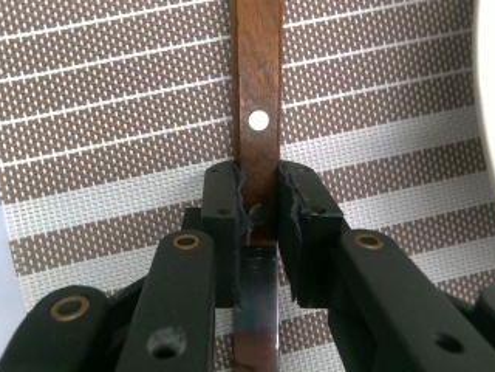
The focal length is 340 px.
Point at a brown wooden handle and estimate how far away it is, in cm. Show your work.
Location: (265, 96)
Opposite edges: (234, 120), (279, 120)
Span in the image = 279 - 234 = 45 px
Physical span ~ 1.2 cm
Distance = focal length * physical span / span in the image = 340 * 1.2 / 45 = 9.1 cm
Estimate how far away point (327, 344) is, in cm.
11.3
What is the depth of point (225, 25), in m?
0.11
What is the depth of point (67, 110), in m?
0.11
